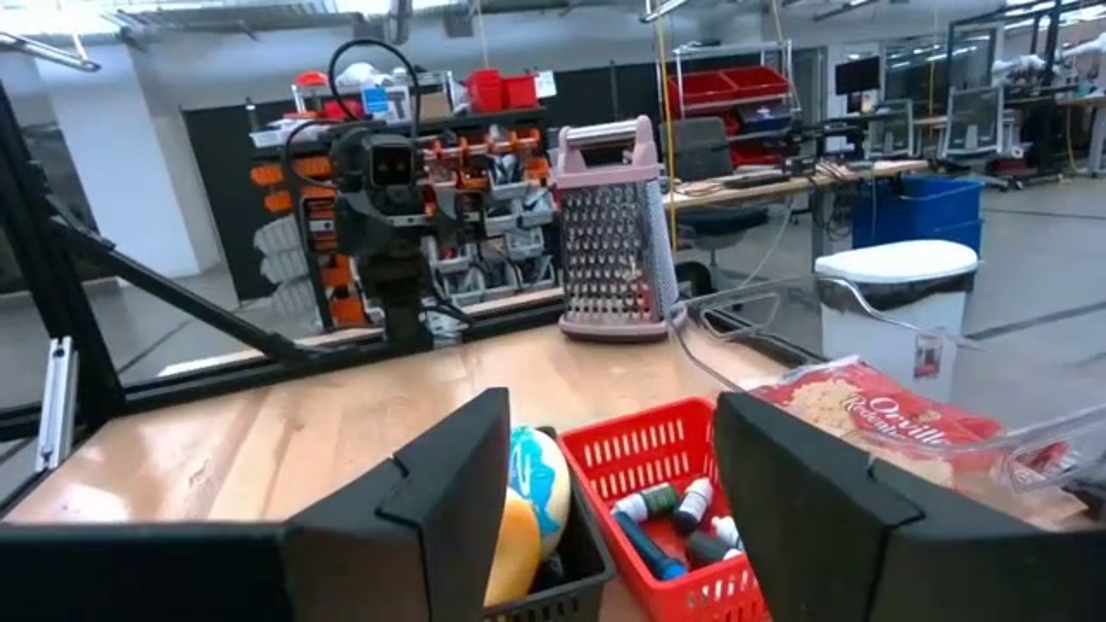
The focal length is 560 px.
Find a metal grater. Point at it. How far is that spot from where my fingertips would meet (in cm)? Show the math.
Where the fingertips would meet: pixel (609, 409), depth ≈ 10.9 cm
Metal grater: pixel (619, 273), depth ≈ 66.3 cm
Ahead = object depth - fingertip depth = 66.3 - 10.9 = 55.4 cm
Right of the fingertips ≈ 6.6 cm
Down from the fingertips ≈ -6.6 cm
Total distance = √(ahead² + right² + down²) = √(55.4² + 6.6² + (-6.6)²) = 56.2 cm
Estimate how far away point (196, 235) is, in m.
4.721
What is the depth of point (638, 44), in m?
5.201
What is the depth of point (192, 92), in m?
4.505
